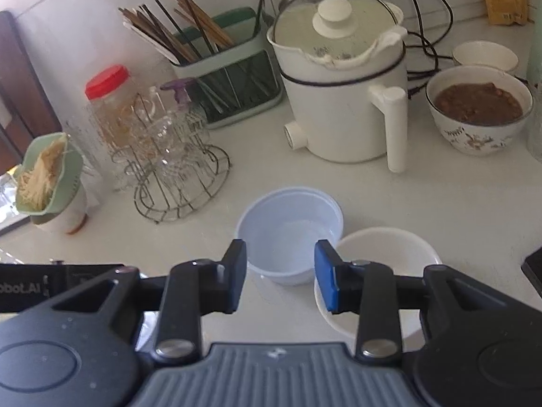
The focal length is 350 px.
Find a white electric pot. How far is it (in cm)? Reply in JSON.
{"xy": [337, 41], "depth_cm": 40.4}
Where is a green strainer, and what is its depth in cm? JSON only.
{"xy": [67, 184], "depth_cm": 46.4}
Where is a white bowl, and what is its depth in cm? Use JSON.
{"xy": [473, 139], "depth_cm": 38.0}
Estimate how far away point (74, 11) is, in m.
0.532
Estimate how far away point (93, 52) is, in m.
0.588
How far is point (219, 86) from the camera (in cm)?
59.3
